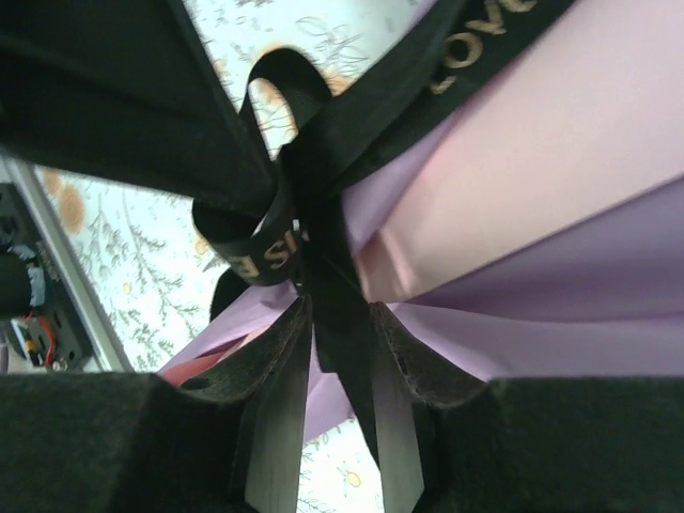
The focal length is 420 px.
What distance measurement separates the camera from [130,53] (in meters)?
0.103

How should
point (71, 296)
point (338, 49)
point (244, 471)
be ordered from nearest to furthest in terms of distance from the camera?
point (244, 471) → point (338, 49) → point (71, 296)

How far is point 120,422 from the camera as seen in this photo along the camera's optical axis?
32 millimetres

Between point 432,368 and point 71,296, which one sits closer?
point 432,368

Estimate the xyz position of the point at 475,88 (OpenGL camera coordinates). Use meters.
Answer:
(0.042, 0.054, -0.134)

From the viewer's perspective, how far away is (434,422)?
47 mm

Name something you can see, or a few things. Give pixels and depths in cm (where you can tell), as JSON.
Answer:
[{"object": "paper", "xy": [556, 182]}, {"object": "knot", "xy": [283, 241], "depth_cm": 14.8}]

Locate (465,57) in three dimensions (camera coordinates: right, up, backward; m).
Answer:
(0.039, 0.063, -0.133)

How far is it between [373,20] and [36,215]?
0.366 meters

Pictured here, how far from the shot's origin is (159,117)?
114 mm

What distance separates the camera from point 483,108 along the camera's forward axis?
136 mm

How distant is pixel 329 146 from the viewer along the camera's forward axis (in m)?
0.152

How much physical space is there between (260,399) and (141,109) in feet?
0.284

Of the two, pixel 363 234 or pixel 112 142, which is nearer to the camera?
pixel 112 142

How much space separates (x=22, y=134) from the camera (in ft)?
0.313

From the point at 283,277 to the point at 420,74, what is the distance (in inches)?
3.39

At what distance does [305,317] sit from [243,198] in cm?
4.3

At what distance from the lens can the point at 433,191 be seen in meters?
0.151
